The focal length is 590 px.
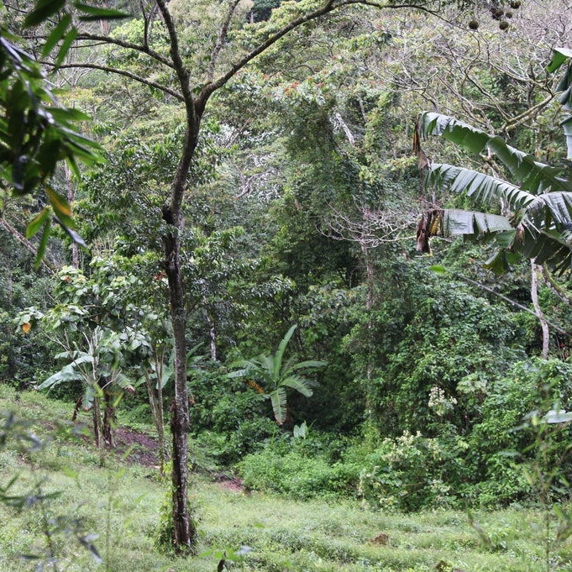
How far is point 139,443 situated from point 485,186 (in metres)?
8.69

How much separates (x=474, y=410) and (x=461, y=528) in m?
2.10

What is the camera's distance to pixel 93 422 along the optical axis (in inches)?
415

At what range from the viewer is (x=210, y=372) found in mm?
11942

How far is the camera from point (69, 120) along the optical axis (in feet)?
3.37

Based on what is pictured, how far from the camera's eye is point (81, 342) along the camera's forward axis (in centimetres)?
1007

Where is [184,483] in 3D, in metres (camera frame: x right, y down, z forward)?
(-0.89, 1.72, 5.23)

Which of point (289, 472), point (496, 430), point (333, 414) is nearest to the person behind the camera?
point (496, 430)

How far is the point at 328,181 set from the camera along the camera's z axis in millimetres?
10303

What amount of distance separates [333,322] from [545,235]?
777cm

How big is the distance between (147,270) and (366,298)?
5451mm

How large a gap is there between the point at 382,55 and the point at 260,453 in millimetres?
7393

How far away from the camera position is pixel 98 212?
5.72 meters

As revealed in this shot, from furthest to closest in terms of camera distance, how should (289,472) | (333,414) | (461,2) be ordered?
(333,414), (289,472), (461,2)

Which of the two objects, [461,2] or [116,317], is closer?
[461,2]

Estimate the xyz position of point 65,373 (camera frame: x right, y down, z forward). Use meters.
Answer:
(-3.46, 1.37, 9.34)

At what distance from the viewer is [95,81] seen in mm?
16114

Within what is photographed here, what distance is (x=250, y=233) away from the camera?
12.8 meters

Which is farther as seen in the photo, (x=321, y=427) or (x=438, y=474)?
(x=321, y=427)

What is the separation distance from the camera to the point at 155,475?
27.2 feet

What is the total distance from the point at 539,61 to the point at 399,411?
5.79 metres

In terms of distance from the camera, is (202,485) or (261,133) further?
(261,133)

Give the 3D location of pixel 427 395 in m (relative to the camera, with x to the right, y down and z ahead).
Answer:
(2.17, 1.67, 9.06)
